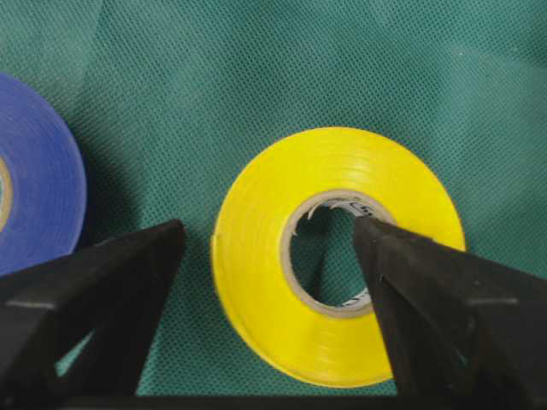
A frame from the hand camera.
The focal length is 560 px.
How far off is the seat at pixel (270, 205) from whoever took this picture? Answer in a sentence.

I don't see any seat in this image.

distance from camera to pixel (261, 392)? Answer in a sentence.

It's roughly 16.6 cm from the lens.

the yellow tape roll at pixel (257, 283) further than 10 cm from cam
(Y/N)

Y

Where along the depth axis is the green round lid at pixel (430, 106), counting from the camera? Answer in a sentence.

I can't tell, because I don't see any green round lid.

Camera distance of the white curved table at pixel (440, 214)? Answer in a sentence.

I can't spot any white curved table.

